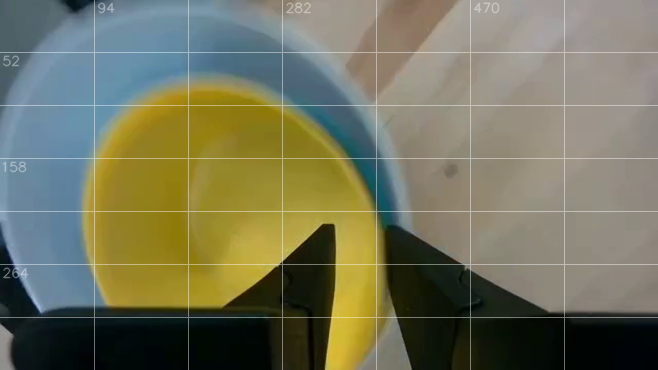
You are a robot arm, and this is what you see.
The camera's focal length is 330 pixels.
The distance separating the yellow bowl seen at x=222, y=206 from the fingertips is 9.8 cm.
